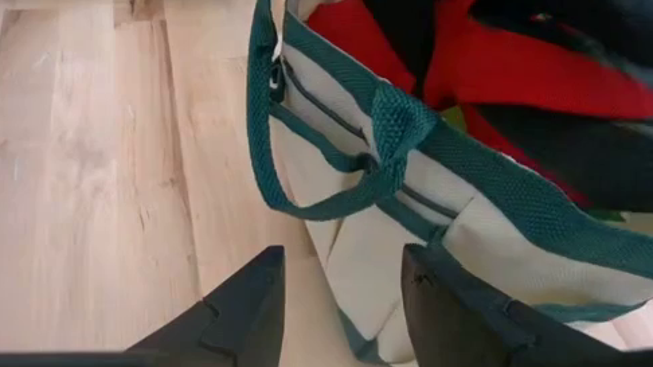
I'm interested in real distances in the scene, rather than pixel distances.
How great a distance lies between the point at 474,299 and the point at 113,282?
0.766 ft

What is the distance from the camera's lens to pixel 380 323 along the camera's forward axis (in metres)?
0.22

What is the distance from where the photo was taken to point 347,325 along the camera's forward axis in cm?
24.8

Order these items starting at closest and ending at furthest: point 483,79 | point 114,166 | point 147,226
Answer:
point 483,79 < point 147,226 < point 114,166

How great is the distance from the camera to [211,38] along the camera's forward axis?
396 mm

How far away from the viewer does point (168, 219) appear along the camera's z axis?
281 millimetres

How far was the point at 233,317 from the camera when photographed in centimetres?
6.7

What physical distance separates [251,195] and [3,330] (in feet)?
0.53

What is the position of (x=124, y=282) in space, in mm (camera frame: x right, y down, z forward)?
(-120, 59, 251)

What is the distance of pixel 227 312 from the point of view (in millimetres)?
69

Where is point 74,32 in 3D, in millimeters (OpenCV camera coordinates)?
(-221, -132, 371)

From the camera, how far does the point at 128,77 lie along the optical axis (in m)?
0.35

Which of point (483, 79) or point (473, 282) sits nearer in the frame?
point (473, 282)

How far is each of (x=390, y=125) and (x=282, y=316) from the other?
0.08 m

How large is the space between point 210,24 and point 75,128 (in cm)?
16.3

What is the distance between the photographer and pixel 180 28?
396 mm

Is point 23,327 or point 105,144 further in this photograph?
point 105,144

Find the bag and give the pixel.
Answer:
[469, 246]
